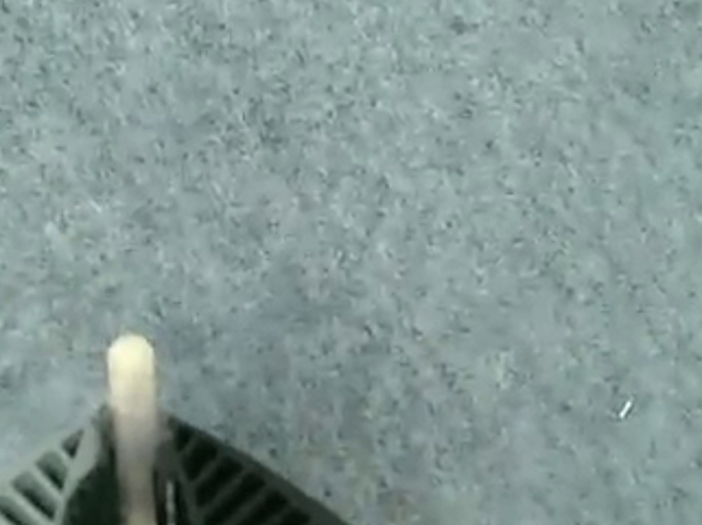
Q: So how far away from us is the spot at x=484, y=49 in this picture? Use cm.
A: 25.4 centimeters
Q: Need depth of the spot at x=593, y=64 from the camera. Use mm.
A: 275 millimeters
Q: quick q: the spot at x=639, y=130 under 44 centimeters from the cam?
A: yes
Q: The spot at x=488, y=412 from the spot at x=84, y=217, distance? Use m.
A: 0.100 meters
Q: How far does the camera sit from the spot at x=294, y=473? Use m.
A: 0.192 meters
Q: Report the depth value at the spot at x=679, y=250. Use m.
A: 0.273 meters
